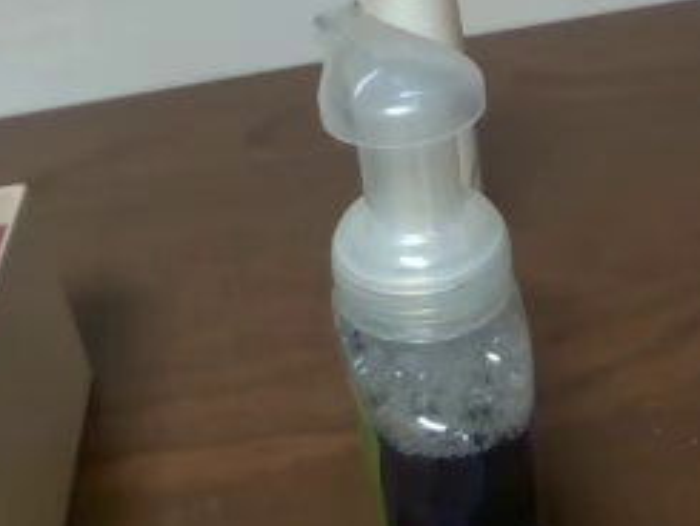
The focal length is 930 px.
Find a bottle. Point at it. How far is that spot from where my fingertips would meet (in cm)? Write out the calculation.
Where the fingertips would meet: at (321, 525), depth ≈ 9.5 cm
Bottle: at (424, 278), depth ≈ 19.3 cm
Ahead = object depth - fingertip depth = 19.3 - 9.5 = 9.8 cm
Right of the fingertips ≈ 2.1 cm
Down from the fingertips ≈ -1.5 cm
Distance = √(ahead² + right² + down²) = √(9.8² + 2.1² + (-1.5)²) = 10.1 cm
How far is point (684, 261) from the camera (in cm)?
39.2
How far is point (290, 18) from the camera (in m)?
0.59
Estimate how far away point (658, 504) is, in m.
0.29
